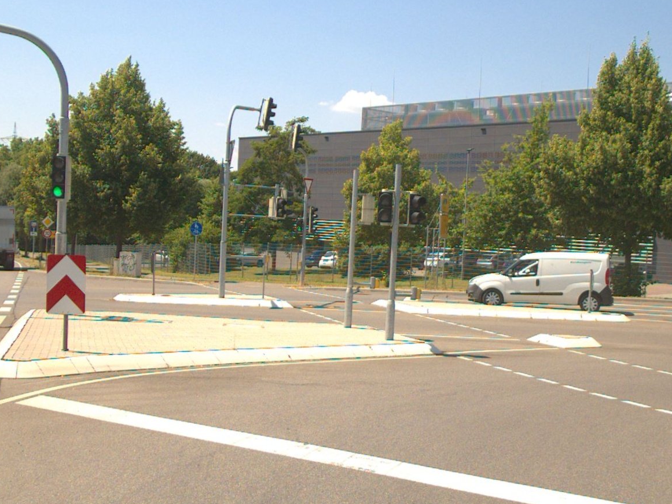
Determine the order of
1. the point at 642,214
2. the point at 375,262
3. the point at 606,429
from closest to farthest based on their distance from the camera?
the point at 606,429
the point at 642,214
the point at 375,262

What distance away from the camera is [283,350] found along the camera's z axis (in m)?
14.6

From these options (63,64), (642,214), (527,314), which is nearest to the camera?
(63,64)

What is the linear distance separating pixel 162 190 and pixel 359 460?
4563 cm

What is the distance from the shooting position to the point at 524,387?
1275 centimetres

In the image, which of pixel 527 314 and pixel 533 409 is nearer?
pixel 533 409

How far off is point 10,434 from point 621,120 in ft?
109

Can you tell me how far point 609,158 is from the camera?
36677 mm

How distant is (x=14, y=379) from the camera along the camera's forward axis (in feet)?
35.3

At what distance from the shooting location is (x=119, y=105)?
51.3 meters

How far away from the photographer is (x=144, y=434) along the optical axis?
7.85 meters

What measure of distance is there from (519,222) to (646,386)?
37.0 meters

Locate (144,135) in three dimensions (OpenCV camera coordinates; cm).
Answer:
(-1062, -618, 5173)

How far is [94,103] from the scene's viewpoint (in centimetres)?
5139

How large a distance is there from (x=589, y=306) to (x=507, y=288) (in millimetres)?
2653

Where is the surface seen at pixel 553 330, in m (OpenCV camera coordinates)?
(5.42, 1.86, 23.39)

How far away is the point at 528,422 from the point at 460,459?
90.9 inches

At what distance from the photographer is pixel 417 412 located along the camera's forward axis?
9.81 meters

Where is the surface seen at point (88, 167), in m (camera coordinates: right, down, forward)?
(-13.18, -4.30, 49.71)

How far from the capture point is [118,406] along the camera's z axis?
30.2 feet

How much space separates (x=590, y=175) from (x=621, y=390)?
84.8 feet

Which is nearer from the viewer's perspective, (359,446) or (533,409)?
(359,446)

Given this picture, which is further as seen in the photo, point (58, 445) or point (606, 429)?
point (606, 429)
